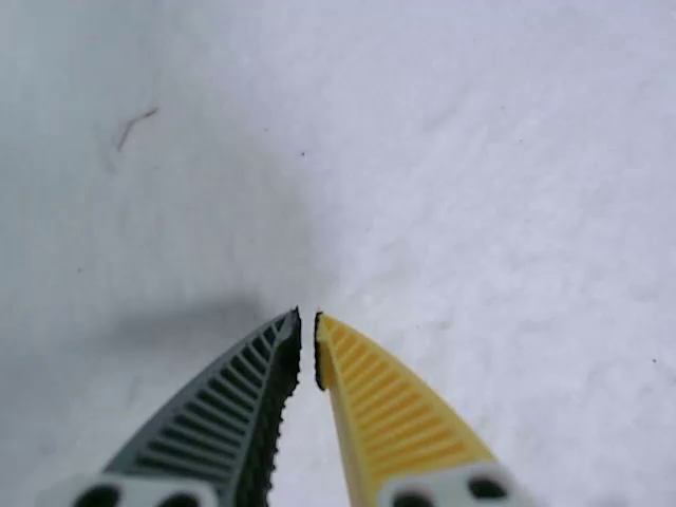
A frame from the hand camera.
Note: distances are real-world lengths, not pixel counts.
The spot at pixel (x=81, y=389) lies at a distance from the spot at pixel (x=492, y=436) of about 11.9 centimetres.
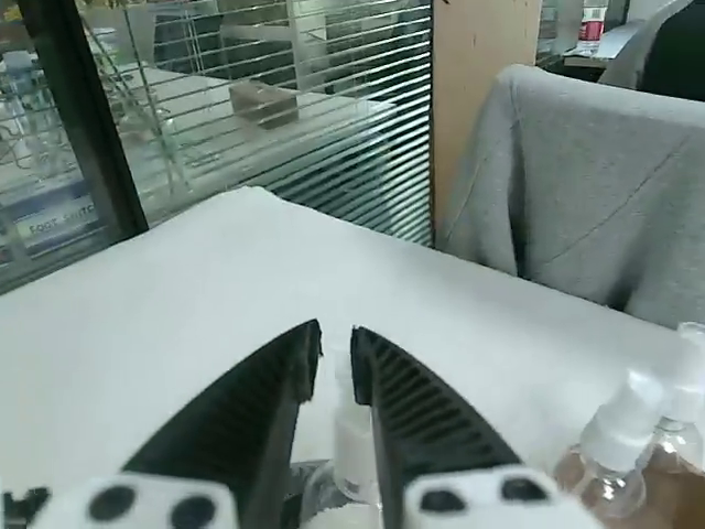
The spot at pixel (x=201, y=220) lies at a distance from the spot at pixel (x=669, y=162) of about 56.7 centimetres.
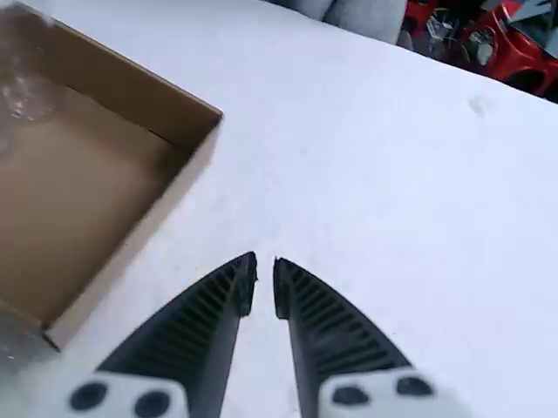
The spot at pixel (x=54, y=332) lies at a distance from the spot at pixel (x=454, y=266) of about 28.3 centimetres.
